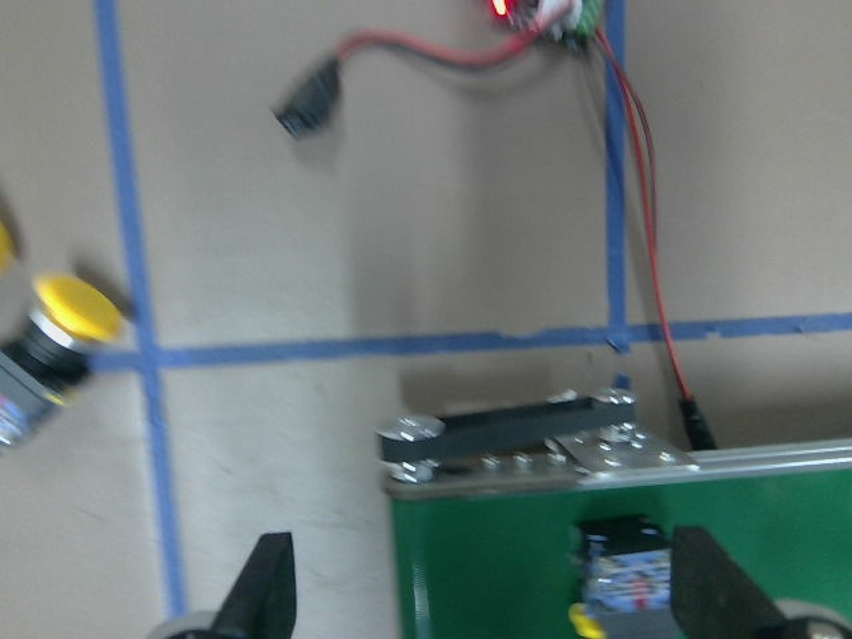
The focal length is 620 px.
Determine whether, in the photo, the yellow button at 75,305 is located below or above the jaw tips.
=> above
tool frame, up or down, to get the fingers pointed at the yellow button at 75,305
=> up
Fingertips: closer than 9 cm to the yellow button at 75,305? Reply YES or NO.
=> NO
